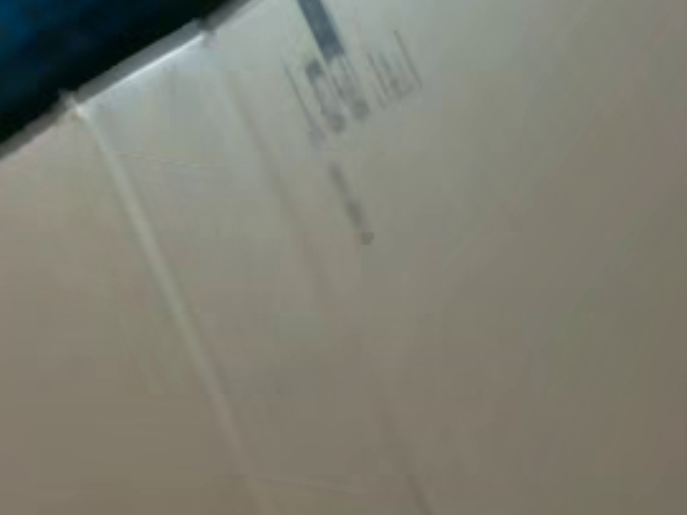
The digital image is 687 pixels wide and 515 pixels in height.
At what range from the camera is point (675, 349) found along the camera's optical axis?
63.5 cm

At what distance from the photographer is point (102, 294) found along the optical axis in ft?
2.55

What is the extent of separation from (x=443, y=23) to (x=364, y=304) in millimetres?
242

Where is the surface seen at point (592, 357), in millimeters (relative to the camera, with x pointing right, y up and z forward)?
(200, -80, 652)

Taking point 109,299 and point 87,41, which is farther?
point 87,41

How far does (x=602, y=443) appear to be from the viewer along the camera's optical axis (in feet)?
2.14

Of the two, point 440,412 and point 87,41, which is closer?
point 440,412

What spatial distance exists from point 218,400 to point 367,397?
141 millimetres

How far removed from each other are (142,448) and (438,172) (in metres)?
0.38

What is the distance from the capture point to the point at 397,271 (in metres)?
0.70

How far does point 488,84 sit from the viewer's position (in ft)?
2.20

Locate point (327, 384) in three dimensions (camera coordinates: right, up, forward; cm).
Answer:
(-1.4, -11.2, 71.6)

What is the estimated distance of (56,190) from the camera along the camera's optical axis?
788 millimetres

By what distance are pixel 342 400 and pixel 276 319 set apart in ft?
0.30

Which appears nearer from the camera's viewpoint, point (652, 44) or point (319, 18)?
point (652, 44)

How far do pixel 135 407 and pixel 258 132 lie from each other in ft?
0.93

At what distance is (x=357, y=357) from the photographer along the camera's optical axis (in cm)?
70.7

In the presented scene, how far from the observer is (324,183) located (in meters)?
0.71

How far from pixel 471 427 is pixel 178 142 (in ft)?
1.19

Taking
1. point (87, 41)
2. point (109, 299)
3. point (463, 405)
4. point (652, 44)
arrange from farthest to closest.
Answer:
point (87, 41)
point (109, 299)
point (463, 405)
point (652, 44)

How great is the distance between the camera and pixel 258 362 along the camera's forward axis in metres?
0.73

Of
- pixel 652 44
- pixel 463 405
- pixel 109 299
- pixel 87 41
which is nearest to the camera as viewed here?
pixel 652 44

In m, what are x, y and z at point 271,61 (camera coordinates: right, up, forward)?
(-0.062, 0.170, 0.721)
